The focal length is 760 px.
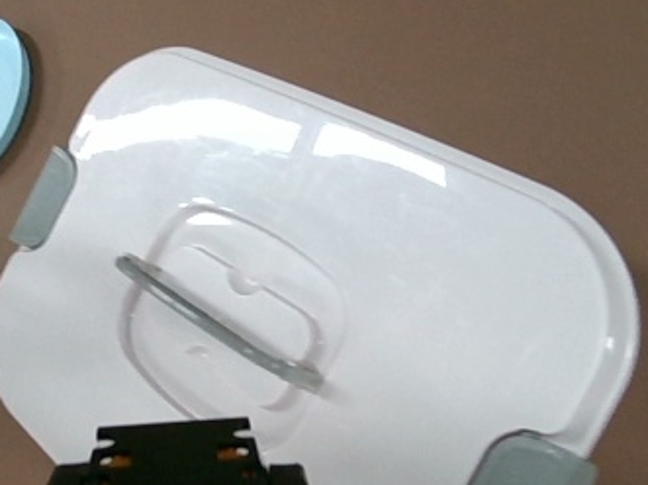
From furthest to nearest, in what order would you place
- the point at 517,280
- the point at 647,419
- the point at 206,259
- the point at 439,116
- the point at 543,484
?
the point at 439,116, the point at 647,419, the point at 206,259, the point at 517,280, the point at 543,484

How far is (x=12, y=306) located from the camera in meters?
0.433

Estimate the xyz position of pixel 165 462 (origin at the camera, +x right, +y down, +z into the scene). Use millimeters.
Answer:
(-29, 41, 138)

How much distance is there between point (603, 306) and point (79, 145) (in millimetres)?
298

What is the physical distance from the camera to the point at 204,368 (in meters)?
0.366

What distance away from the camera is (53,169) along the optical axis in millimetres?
438

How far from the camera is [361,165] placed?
35.1 cm

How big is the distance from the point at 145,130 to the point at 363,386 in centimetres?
19.2

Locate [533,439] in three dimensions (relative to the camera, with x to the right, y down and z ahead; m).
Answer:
(0.076, 0.073, 0.292)

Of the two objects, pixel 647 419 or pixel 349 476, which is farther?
pixel 647 419

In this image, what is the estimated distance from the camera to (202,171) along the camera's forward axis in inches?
15.44

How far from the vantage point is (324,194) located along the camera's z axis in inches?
14.03

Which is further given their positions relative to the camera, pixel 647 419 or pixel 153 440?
pixel 647 419

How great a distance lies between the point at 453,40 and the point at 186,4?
0.248 metres

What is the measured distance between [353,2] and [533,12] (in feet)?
0.435

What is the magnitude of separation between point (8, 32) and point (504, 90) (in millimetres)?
499

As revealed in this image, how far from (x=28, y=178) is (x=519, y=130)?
17.64 inches

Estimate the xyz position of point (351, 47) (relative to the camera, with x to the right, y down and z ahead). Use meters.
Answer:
(0.019, -0.142, 0.555)

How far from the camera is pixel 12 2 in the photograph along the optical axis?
0.763 metres

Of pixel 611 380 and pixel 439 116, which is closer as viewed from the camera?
pixel 611 380

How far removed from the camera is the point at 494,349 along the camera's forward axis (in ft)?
1.003

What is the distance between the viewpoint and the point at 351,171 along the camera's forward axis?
1.157ft

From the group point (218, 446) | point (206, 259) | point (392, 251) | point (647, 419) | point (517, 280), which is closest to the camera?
point (218, 446)
